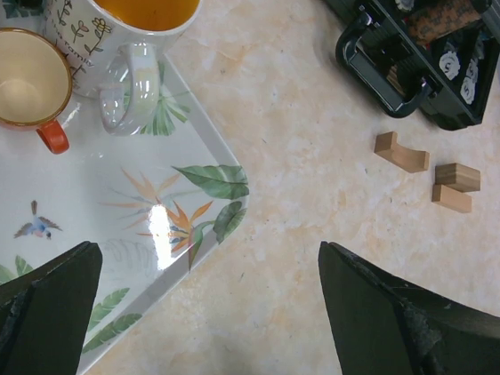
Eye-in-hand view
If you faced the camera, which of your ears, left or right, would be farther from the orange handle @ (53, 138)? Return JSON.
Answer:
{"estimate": "left"}
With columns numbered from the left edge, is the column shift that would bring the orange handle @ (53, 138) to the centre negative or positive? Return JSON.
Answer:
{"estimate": "positive"}
